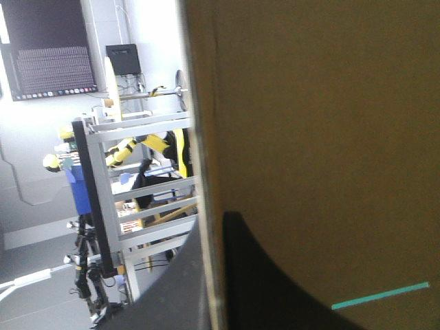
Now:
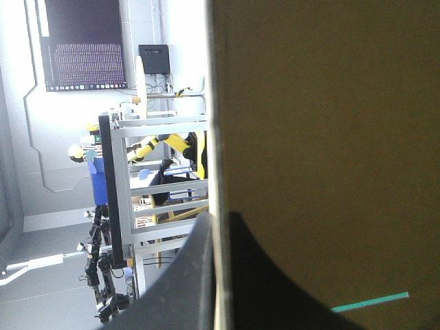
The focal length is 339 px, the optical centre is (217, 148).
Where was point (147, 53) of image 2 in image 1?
[115, 53]
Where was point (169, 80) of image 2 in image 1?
[141, 79]
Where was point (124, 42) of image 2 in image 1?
[89, 44]
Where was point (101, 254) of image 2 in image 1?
[90, 265]
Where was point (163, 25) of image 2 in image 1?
[128, 23]
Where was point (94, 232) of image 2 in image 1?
[80, 242]
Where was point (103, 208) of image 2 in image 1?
[86, 217]
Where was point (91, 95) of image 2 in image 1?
[60, 102]
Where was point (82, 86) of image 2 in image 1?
[50, 93]
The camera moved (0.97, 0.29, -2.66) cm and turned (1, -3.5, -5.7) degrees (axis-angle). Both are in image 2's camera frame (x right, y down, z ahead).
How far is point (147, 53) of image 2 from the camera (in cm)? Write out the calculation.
Same point in image 1: (115, 53)
Lens distortion: small
With the camera's turn undone = (115, 53) rotated by (-1, 3.5, 5.7) degrees = (147, 52)
Disparity in y = 52 - 53 = -1 px, too small to triangulate
Estimated depth: about 457.9 cm
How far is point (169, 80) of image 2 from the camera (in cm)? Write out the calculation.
Same point in image 1: (141, 79)
Lens distortion: small
With the camera's turn undone = (141, 79) rotated by (-1, 3.5, 5.7) degrees = (169, 80)
Disparity in x = 169 - 169 = 0 px, too small to triangulate
Estimated depth: about 476.5 cm
